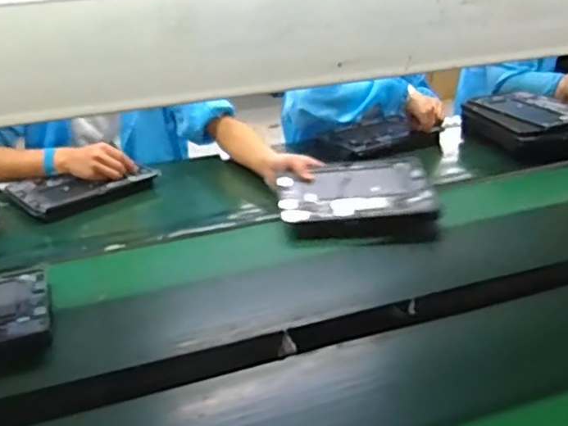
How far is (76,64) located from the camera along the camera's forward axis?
9.72 inches

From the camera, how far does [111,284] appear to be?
914 mm

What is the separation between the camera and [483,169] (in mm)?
1338

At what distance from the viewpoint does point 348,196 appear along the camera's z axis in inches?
42.43

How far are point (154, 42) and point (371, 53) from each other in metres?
0.10

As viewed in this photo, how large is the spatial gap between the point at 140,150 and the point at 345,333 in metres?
0.80

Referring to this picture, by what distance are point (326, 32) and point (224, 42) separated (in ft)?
0.15

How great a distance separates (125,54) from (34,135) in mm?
1165

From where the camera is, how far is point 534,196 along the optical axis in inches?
46.01

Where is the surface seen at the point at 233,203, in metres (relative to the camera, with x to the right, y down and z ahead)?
(-0.109, -0.023, 1.284)

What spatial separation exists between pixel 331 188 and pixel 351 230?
104mm

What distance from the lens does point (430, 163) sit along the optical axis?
55.35 inches

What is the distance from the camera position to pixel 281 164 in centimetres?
114.6

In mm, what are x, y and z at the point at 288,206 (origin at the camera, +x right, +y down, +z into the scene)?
(6, -13, 1061)

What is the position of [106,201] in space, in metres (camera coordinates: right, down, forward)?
(-0.349, -0.024, 1.189)

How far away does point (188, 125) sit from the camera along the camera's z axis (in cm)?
137.0

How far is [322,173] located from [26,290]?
541mm

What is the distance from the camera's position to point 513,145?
126.3 cm
